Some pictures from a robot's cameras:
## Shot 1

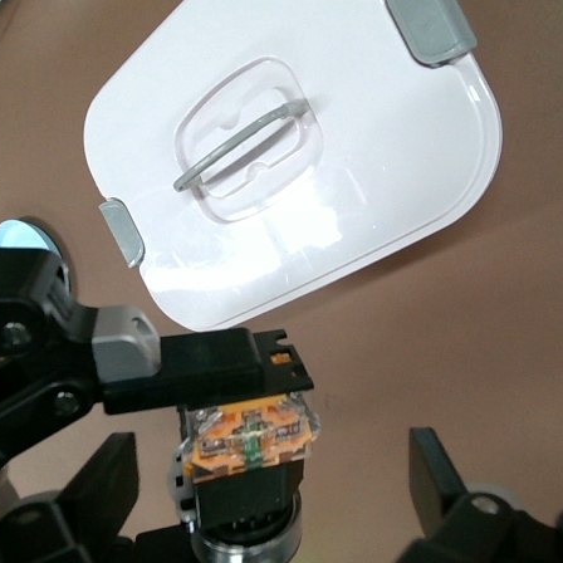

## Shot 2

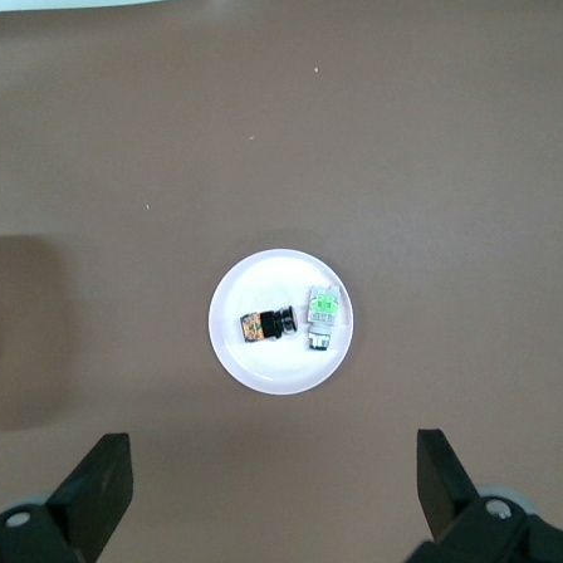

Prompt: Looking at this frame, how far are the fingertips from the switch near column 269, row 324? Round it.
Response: 45 cm

